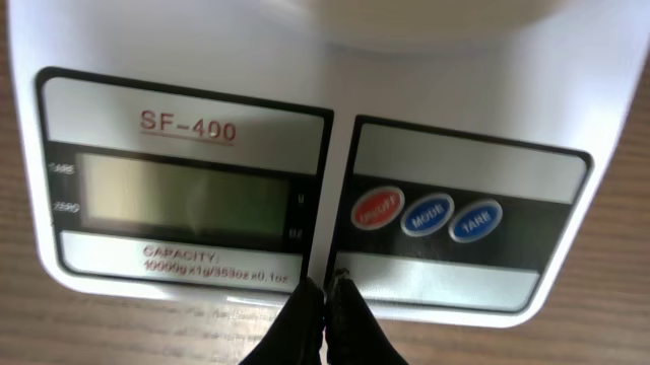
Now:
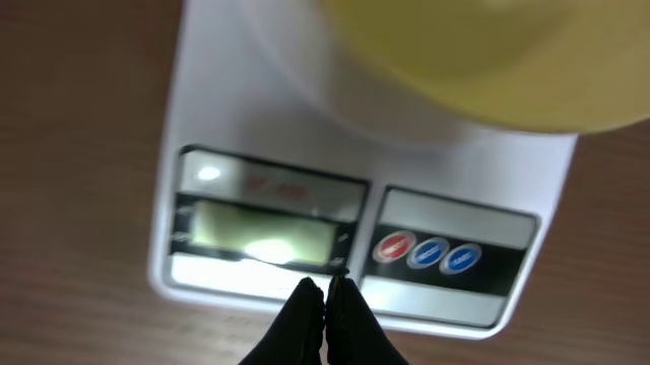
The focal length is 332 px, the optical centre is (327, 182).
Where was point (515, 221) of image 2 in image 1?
[555, 163]
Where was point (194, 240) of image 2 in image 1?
[88, 211]
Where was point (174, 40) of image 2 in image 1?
out of view
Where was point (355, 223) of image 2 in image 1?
[317, 176]
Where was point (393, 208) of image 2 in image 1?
[370, 151]
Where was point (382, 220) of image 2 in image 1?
[356, 170]
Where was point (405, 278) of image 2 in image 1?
[396, 252]
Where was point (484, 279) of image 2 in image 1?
[510, 248]
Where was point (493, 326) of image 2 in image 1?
[522, 311]
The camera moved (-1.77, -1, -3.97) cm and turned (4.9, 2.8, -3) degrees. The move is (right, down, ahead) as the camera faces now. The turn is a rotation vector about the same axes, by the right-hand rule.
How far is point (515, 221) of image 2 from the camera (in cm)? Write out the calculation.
Same point in image 1: (555, 163)
Lens distortion: small
Corrected for the turn = (555, 163) rotated by (-4.9, -2.8, 3) degrees = (532, 203)
Disparity in y = 203 - 221 = -18 px
Pixels from centre = 203 - 182 = 21 px
Depth = (focal length × move down - pixels from centre × move ahead) / disparity = (332 × (-1) - 21 × (-3.97)) / (-18) = (-332 - (-83.37)) / (-18) = -248.63 / (-18) = 13.8 cm
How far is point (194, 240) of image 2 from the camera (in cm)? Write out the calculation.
Same point in image 1: (88, 211)
Lens distortion: small
Corrected for the turn = (88, 211) rotated by (-4.9, -2.8, 3) degrees = (58, 228)
Disparity in x = 58 - 194 = -136 px
Pixels from centre = 58 - 327 = -269 px
Depth = (focal length × move right - pixels from centre × move ahead) / disparity = (332 × (-1.77) - (-269) × (-3.97)) / (-136) = (-587.64 - 1067.93) / (-136) = -1655.57 / (-136) = 12.2 cm
